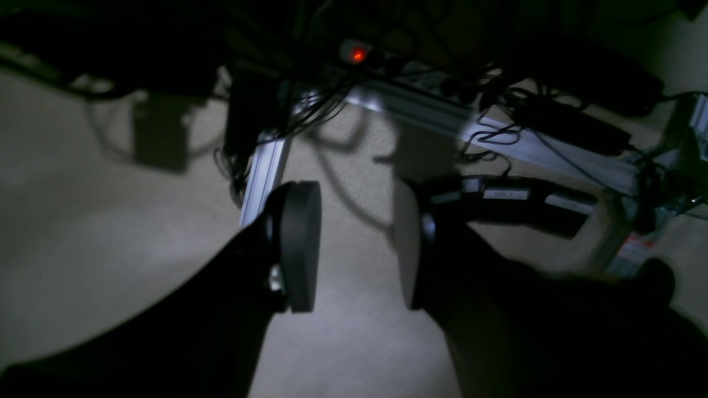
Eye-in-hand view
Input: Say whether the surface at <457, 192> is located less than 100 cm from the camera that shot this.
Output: yes
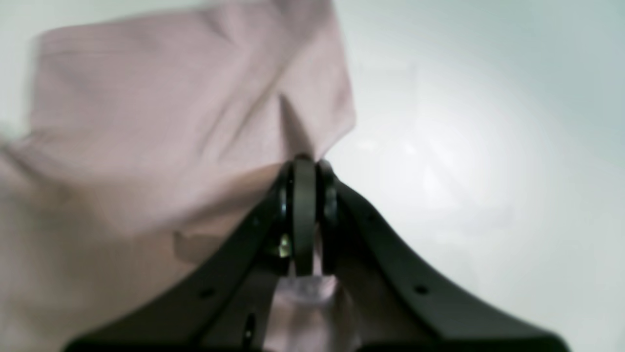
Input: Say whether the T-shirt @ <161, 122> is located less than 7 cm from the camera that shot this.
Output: no
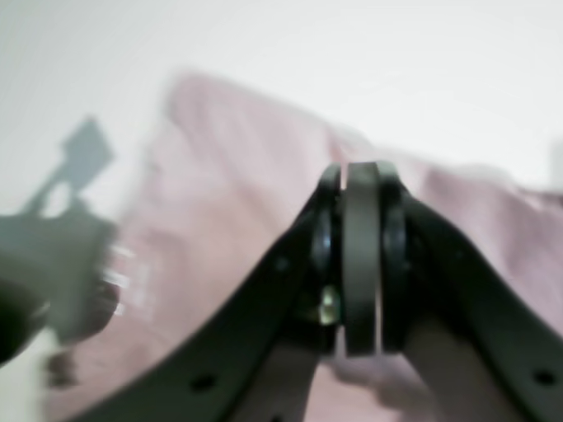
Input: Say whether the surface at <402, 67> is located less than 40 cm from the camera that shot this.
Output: yes
